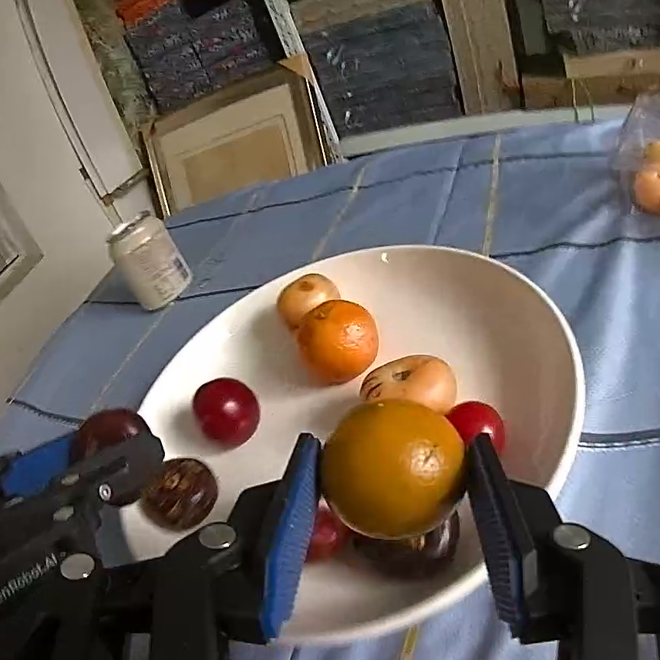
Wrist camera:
How far is the yellow-orange fruit from where the picture was taken?
Answer:
The camera is 10.5 centimeters from the yellow-orange fruit.
Would you mind estimating how wide the yellow-orange fruit is?
Answer:
I'd put it at 3.5 centimeters.
